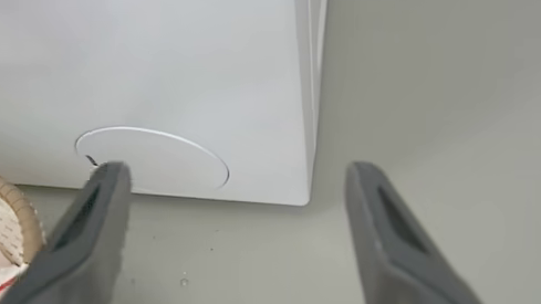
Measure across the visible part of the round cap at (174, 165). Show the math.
Actual span ~ 11.4 cm
Edges: (75, 151), (229, 173)
Span in the image = sqrt((229 - 75)**2 + (173 - 151)**2) = 156 px
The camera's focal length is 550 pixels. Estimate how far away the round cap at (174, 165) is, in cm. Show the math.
Depth = focal length * actual span / span in the image = 550 * 11.4 / 156 = 40.2 cm
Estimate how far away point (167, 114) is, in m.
0.340
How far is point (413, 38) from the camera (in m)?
0.547
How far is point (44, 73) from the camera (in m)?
0.319
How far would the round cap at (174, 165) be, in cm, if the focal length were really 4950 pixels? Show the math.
Depth = focal length * actual span / span in the image = 4950 * 11.4 / 156 = 361.7 cm
